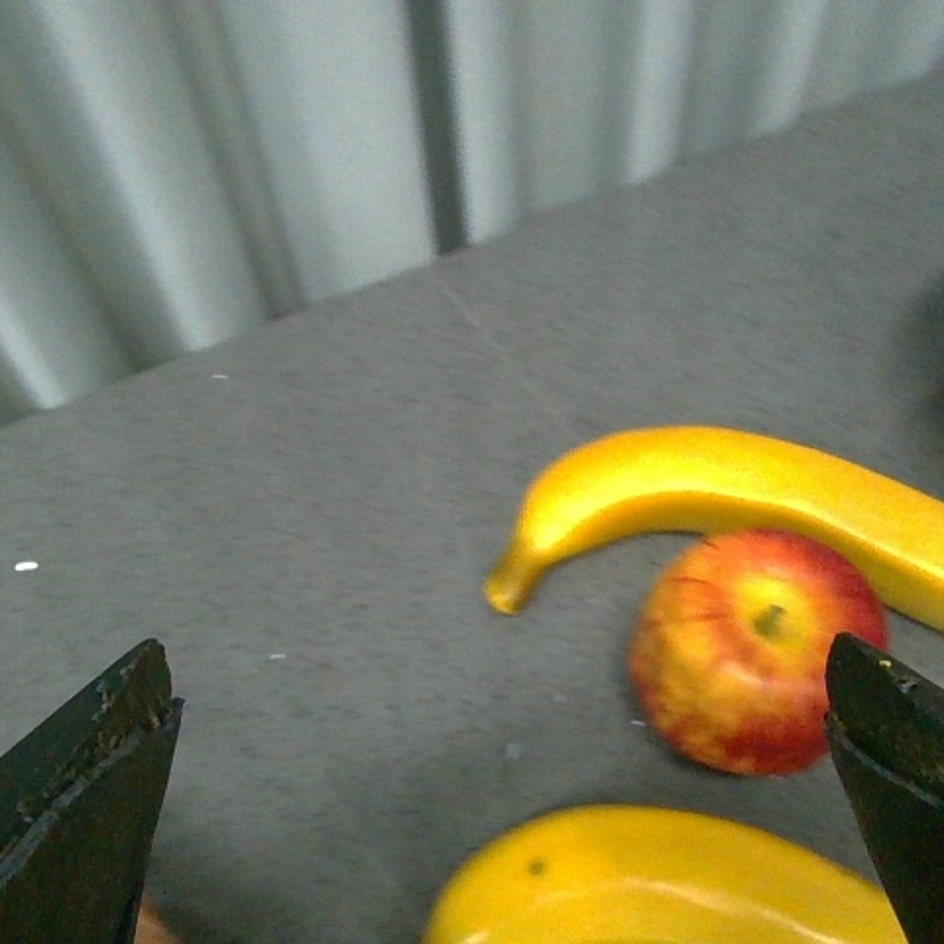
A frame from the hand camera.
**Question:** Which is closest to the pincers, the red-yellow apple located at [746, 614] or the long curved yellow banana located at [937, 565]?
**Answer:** I'd say the red-yellow apple.

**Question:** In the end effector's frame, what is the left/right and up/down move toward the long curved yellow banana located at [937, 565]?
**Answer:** Move 165 mm right and 82 mm down.

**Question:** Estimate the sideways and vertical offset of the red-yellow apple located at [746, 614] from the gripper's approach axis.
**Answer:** Go 86 mm right and 72 mm down.

